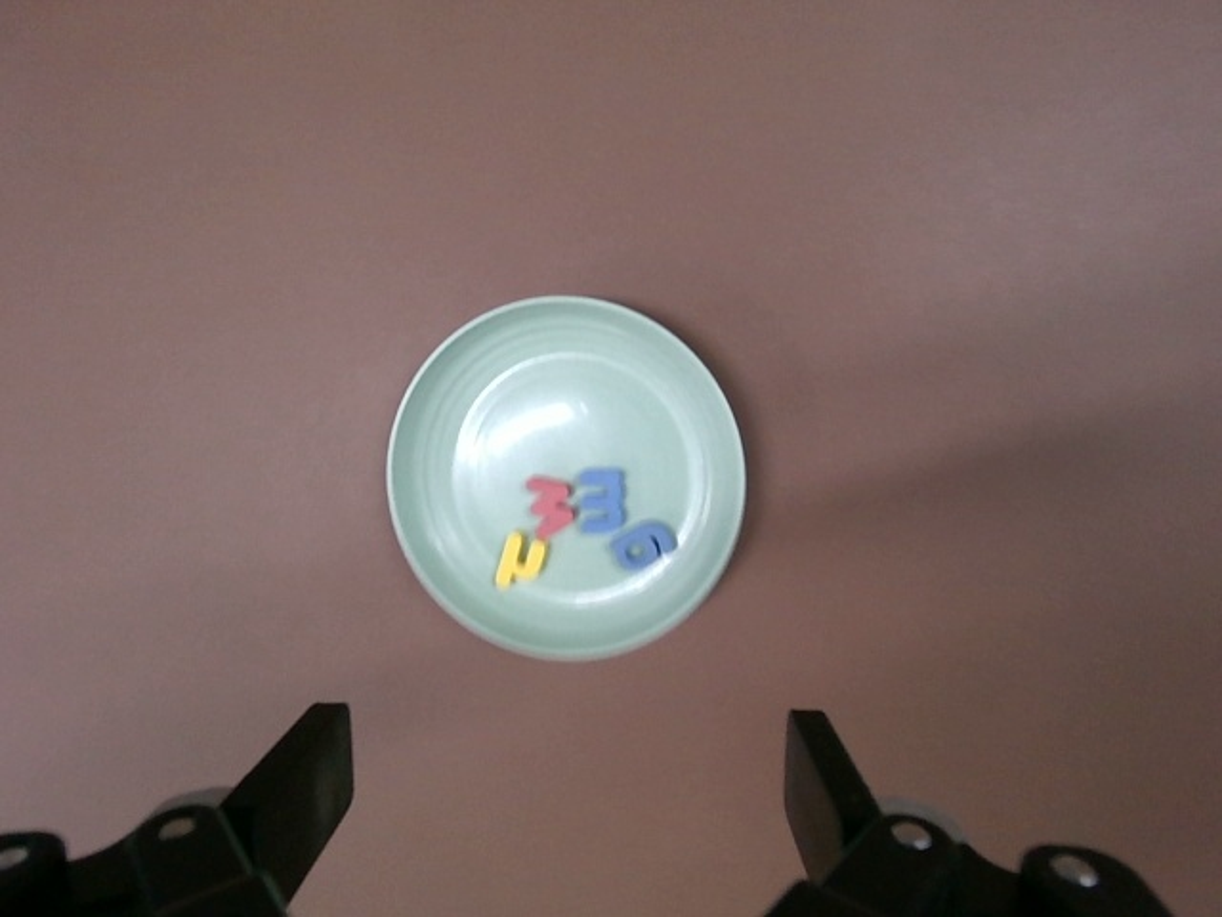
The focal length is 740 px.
Input: Does a 10 centimetres opening suffice to grasp the green plate across its width? (yes/no)
Output: No
